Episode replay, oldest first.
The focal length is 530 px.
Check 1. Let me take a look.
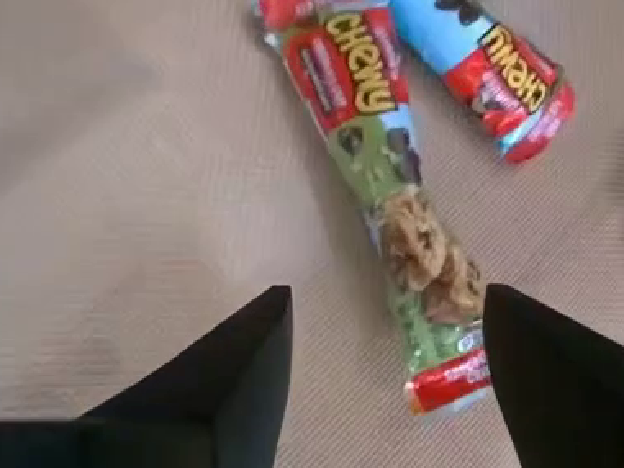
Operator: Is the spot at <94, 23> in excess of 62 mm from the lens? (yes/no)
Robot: Yes
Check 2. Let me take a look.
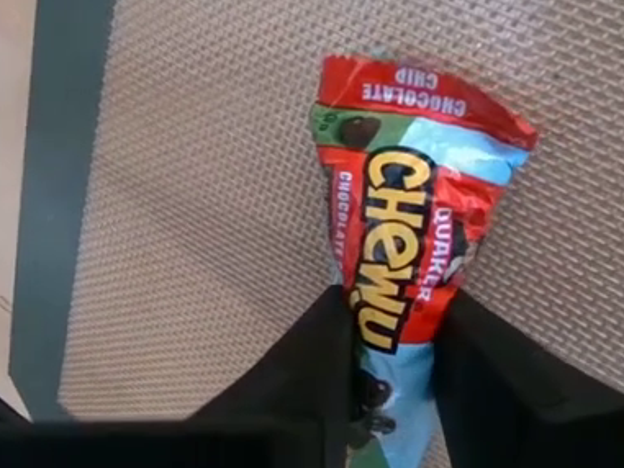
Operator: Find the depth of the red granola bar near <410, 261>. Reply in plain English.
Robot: Seen from the camera, the red granola bar near <410, 261> lies at a depth of 87 mm.
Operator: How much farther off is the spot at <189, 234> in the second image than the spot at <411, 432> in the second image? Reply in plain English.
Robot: Depth-wise, the spot at <189, 234> in the second image exceeds the spot at <411, 432> in the second image by 37 mm.
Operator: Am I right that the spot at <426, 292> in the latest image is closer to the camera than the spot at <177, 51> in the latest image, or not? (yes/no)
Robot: Yes
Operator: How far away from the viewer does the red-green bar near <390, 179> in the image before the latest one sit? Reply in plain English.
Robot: Looking through the camera, the red-green bar near <390, 179> in the image before the latest one is about 146 mm away.
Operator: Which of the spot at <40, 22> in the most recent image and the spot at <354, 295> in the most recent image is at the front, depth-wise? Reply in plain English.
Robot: Checking the spot at <40, 22> in the most recent image against the spot at <354, 295> in the most recent image, the one with less depth is the spot at <354, 295> in the most recent image.
